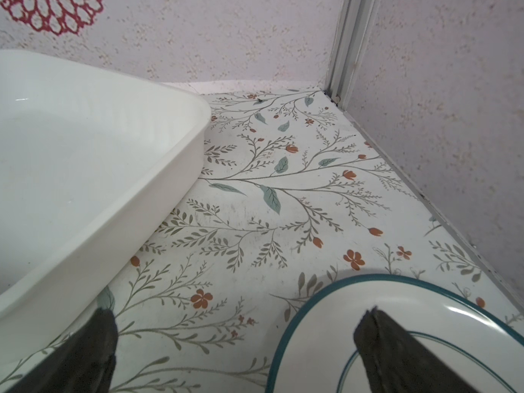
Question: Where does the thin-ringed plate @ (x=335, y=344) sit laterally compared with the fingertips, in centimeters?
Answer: Seen from the wrist camera, the thin-ringed plate @ (x=335, y=344) is offset from the fingertips by 6.0 cm right.

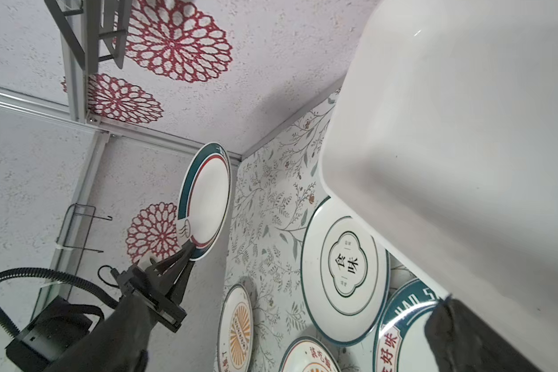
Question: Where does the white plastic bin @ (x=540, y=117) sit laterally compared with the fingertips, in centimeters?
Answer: Seen from the wrist camera, the white plastic bin @ (x=540, y=117) is offset from the fingertips by 20.6 cm right.

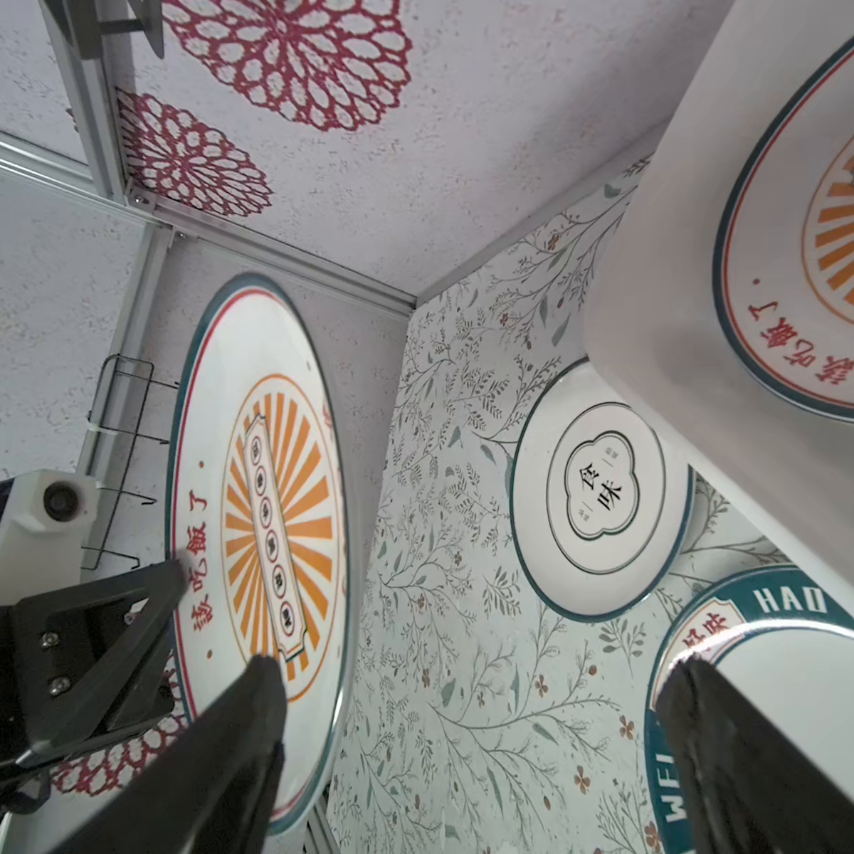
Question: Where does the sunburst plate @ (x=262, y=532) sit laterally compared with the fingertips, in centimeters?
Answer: Seen from the wrist camera, the sunburst plate @ (x=262, y=532) is offset from the fingertips by 9.0 cm left.

